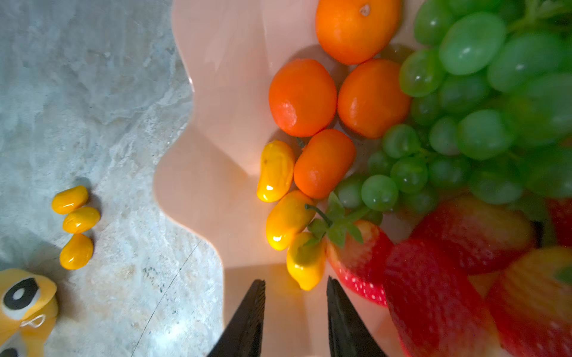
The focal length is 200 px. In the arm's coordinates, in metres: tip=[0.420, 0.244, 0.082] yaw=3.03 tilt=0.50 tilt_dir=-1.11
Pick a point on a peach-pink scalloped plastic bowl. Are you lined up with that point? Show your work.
Peach-pink scalloped plastic bowl: at (237, 39)
Going straight down, the gripper lands at: (301, 269)
Gap right in the image ≈ -0.039 m
Gap up in the image ≈ 0.124 m
Image right, in the arm's axes = (cos(yaw), sin(yaw)) = (cos(3.03), sin(3.03)) = (-0.994, 0.111)
Image up, in the arm's axes = (-sin(yaw), cos(yaw)) = (-0.111, -0.994)
Move = gap right × image right + gap up × image up = -0.039 × (-0.994, 0.111) + 0.124 × (-0.111, -0.994) = (0.025, -0.128) m
Target = tip + move = (0.420, 0.244) + (0.025, -0.128) = (0.445, 0.116) m
Distance to move = √(0.025² + (-0.128)²) = 0.130 m
Lined up (within 0.02 m)? 0.130 ≥ 0.02, so no
